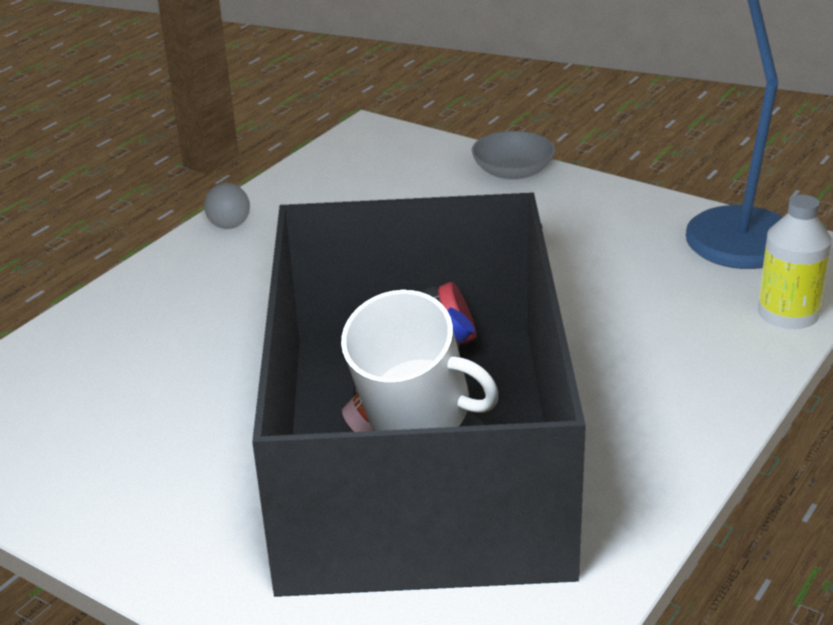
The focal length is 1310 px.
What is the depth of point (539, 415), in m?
1.303
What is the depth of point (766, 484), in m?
2.609
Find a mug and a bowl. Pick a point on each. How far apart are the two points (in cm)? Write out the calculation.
Mug: pixel (406, 349), depth ≈ 112.4 cm
Bowl: pixel (513, 154), depth ≈ 176.8 cm
Gap across the image ≈ 28.2 cm
Depth gap = 176.8 - 112.4 = 64.4 cm
Total distance = sqrt(gap across the image^2 + depth gap^2) = sqrt(28.2^2 + 64.4^2) = 70.3 cm
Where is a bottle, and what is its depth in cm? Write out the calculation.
Position in the image: (795, 266)
Edge pixels: (786, 328), (805, 195)
Size in pixels = sqrt((805 - 786)^2 + (328 - 195)^2) = 134 px
Physical size ≈ 14.7 cm
Depth = focal length * physical size / size in pixels = 1310 * 14.7 / 134 = 143.7 cm
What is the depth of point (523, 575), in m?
1.110
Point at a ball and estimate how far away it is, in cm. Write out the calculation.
Position in the image: (226, 206)
Edge pixels: (211, 189), (242, 221)
Size in pixels = sqrt((242 - 211)^2 + (221 - 189)^2) = 45 px
Physical size ≈ 5.5 cm
Depth = focal length * physical size / size in pixels = 1310 * 5.5 / 45 = 160.1 cm
